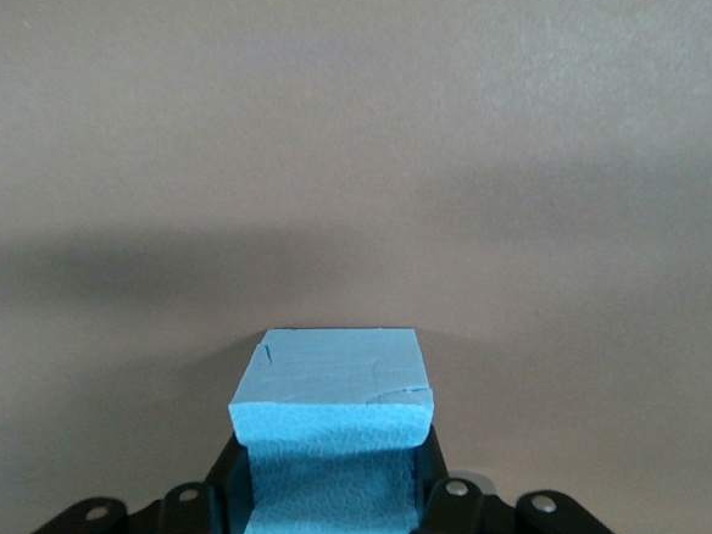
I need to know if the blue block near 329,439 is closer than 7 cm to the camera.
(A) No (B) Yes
(A)
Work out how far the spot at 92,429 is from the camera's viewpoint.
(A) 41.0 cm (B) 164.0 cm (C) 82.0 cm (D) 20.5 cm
(D)
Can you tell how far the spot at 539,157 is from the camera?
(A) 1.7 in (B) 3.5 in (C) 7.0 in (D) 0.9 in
(C)
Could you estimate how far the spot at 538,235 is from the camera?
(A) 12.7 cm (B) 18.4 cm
(B)
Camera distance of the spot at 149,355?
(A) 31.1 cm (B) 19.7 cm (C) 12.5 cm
(B)
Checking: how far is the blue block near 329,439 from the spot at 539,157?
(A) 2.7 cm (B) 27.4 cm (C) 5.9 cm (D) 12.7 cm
(D)
